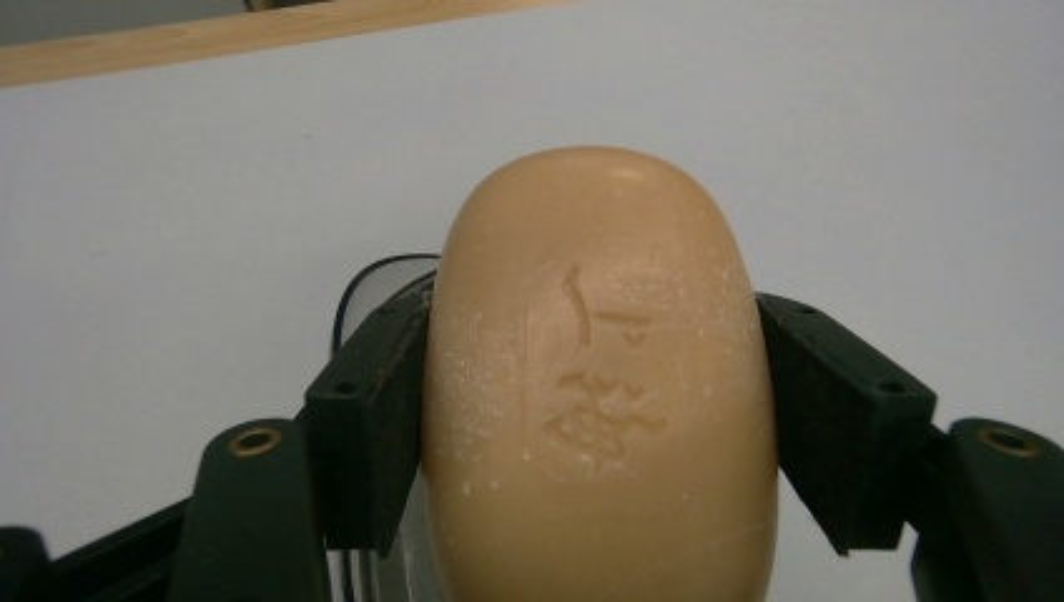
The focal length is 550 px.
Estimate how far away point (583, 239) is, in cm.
8.2
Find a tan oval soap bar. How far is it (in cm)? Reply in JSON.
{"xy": [601, 432], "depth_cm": 7.1}
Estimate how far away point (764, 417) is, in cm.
7.9
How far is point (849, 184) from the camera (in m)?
0.253
